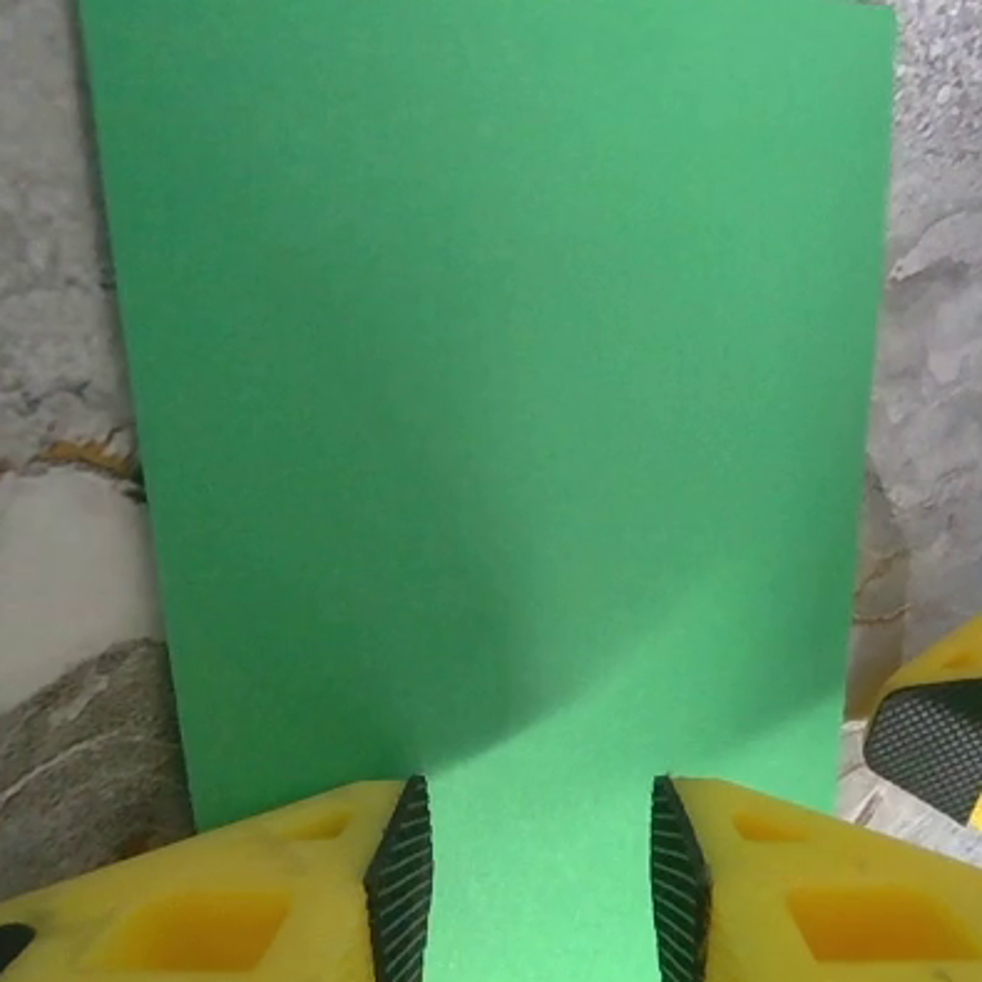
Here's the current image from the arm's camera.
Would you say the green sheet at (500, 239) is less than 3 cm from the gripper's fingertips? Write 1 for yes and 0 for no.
0
